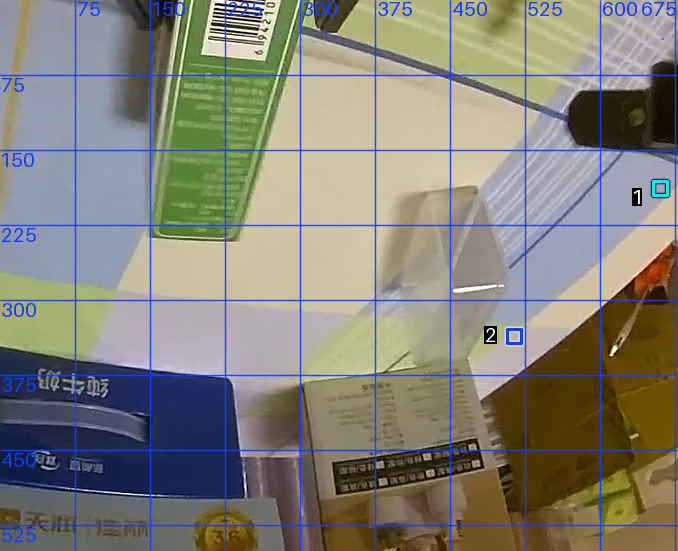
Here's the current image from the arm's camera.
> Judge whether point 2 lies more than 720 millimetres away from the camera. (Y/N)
N
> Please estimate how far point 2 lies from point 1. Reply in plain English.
Between point 2 and point 1, the distance is 166 millimetres.
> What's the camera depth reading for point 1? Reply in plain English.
From the viewpoint of this photo, point 1 is 327 millimetres away.
